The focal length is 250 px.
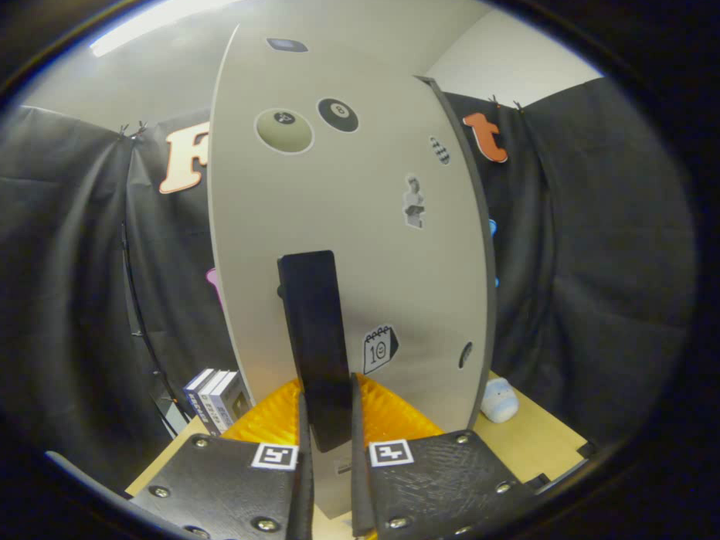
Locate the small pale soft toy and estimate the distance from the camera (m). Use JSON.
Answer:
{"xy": [499, 400], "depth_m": 0.569}

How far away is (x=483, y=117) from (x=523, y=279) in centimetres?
79.6

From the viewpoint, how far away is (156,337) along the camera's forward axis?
0.64 m

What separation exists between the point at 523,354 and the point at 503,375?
0.15 m

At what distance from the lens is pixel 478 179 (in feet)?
1.10

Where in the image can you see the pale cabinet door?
(343, 222)

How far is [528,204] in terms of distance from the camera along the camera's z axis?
84.4 centimetres

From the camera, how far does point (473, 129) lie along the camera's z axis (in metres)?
0.79

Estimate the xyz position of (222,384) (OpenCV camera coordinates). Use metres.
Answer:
(-0.342, 0.333, 0.510)

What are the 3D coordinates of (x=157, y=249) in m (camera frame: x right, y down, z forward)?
(-0.676, -0.090, 0.655)

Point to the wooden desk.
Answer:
(544,439)

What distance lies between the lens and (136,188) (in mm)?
617

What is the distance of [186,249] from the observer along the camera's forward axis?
68.1 centimetres

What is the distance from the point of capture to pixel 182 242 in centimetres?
67.7

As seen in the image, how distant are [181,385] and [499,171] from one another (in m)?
1.53

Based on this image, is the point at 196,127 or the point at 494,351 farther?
the point at 494,351

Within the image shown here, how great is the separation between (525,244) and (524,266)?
10.3 centimetres

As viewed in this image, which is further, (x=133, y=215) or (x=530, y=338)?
(x=530, y=338)

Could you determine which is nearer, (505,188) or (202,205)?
(202,205)

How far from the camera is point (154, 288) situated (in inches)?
25.54
